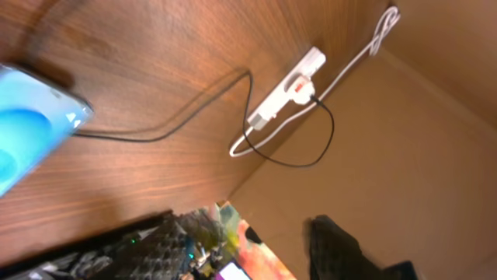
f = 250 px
Report the phone seen at (x=43, y=113)'s offset above or below the gripper's aim line in the end effector's frame. (Unit: millimetres) A rough figure will do. Answer: 3 millimeters up.
Work out how far the phone seen at (x=43, y=113) is from the camera's viewpoint. (Unit: millimetres) A rough figure will do. Answer: 202 millimeters.
How much lateral travel brings the tool tip in line with the phone seen at (x=43, y=113) (millimetres)? A rough figure will do. Answer: 166 millimeters left.
